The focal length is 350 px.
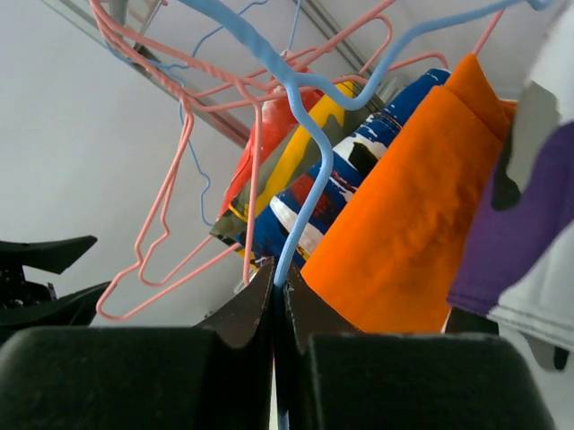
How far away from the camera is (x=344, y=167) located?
0.319 m

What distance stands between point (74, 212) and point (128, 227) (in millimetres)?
107

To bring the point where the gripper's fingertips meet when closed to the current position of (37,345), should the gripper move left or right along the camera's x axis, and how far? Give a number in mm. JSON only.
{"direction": "left", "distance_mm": 20}

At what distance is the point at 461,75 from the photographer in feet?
0.826

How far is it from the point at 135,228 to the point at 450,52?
0.707 meters

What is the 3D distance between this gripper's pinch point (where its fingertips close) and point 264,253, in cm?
18.6

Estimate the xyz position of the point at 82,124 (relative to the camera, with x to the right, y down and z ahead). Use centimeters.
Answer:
(-38.5, -17.7, 65.6)

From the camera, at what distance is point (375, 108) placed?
0.379 m

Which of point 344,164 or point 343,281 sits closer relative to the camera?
point 343,281

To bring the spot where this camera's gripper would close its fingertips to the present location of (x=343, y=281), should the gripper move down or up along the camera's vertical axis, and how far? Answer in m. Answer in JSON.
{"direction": "down", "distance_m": 0.029}

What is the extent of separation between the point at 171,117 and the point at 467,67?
595 millimetres

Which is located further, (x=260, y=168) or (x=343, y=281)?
(x=260, y=168)

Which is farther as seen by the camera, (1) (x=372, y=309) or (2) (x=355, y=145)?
(2) (x=355, y=145)

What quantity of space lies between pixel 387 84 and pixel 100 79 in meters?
0.612

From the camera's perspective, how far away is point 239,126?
2.158ft

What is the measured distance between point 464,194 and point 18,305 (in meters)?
0.504

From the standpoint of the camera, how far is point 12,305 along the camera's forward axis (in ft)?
1.360

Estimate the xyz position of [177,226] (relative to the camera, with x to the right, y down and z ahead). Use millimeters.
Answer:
(-251, 19, 802)

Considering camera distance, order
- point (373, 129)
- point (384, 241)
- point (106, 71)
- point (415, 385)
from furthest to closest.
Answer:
point (106, 71) → point (373, 129) → point (384, 241) → point (415, 385)

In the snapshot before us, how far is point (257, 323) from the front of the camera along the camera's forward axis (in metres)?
0.081

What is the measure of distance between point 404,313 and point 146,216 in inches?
24.63

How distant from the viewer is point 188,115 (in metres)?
0.268

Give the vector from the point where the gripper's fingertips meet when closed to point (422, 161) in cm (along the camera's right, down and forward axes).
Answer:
(10.4, -6.2, 11.0)

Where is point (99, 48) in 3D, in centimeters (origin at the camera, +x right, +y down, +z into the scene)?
(-33.6, -30.3, 62.1)

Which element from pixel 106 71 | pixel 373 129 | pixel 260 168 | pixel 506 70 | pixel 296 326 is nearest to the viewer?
pixel 296 326

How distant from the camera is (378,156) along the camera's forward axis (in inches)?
12.47

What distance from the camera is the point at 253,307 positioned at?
92 mm
